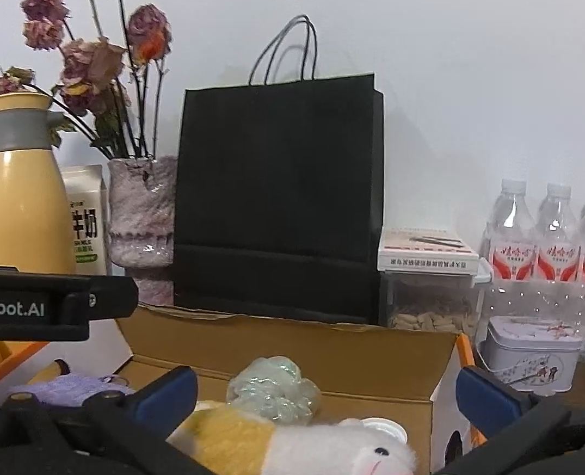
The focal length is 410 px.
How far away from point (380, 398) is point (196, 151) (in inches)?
13.77

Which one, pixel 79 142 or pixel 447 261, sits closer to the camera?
pixel 447 261

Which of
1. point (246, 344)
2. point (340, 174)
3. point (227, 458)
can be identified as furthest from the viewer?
point (340, 174)

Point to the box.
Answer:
[286, 347]

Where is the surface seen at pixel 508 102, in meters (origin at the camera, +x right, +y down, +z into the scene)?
(0.266, -0.177, 0.440)

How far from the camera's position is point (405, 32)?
46.7cm

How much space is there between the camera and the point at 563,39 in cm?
39.4

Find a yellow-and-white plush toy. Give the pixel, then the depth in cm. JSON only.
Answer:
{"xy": [308, 445], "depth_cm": 15.4}

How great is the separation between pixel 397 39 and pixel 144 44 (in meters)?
0.310

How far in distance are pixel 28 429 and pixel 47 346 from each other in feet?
0.893

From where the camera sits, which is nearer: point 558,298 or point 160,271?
point 558,298

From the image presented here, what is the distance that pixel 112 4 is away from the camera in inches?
22.47

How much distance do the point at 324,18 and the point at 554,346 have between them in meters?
0.497

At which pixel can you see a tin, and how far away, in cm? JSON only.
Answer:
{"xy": [531, 352], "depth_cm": 35.7}

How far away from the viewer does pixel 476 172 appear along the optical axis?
0.468 m

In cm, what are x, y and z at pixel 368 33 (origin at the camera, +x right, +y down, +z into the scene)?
(9.4, -27.1, 48.2)

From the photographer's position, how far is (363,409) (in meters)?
0.297

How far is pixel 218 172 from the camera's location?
1.544 feet

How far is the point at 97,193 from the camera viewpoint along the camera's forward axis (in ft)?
1.683

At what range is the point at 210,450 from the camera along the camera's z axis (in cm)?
14.4
